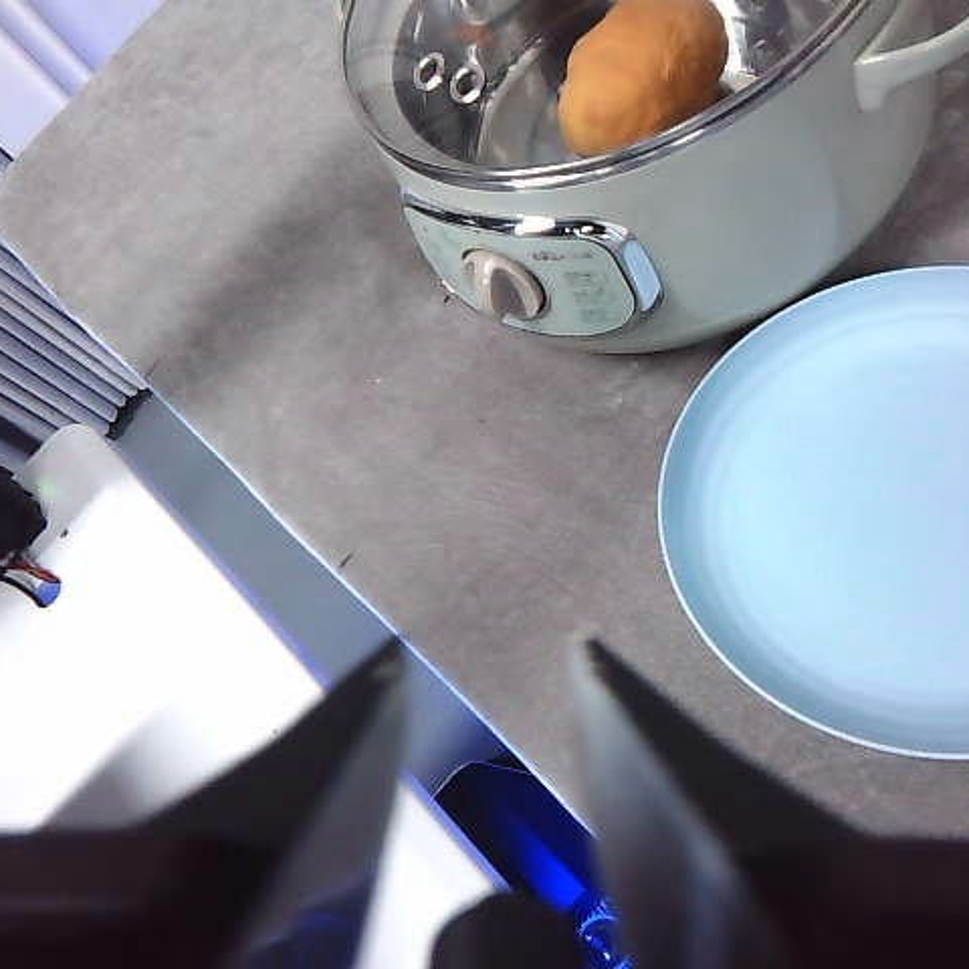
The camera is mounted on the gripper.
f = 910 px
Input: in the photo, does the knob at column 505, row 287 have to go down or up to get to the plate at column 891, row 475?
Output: down
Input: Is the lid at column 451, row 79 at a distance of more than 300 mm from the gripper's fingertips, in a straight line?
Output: yes
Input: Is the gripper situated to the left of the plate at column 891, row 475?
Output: yes
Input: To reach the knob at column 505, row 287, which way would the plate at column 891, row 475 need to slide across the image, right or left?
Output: left
